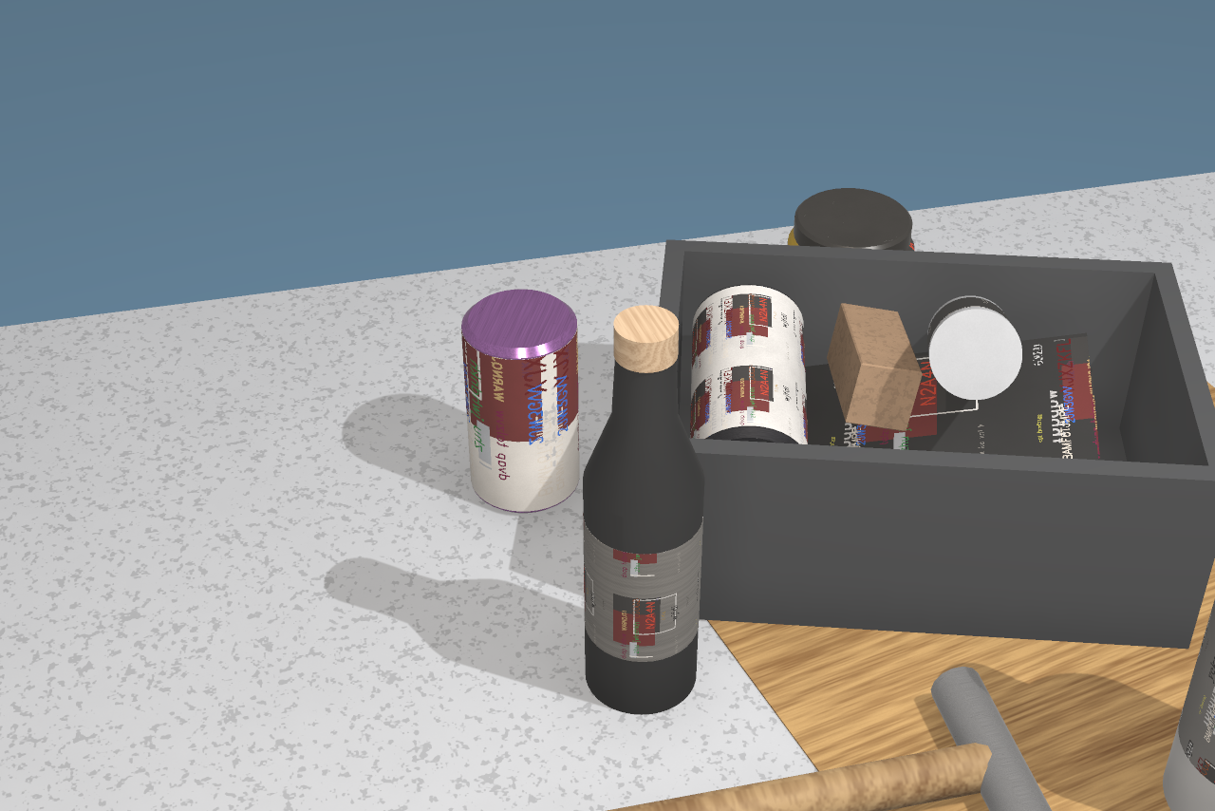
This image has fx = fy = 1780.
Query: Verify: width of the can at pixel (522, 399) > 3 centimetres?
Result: yes
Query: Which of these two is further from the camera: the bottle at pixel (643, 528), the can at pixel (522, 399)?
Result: the can
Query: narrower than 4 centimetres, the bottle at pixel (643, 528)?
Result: no
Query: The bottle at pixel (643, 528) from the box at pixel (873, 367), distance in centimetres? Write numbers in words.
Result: eighteen centimetres
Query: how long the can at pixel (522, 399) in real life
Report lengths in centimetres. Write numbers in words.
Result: thirteen centimetres
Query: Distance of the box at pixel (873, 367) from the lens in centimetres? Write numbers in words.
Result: ninety-six centimetres
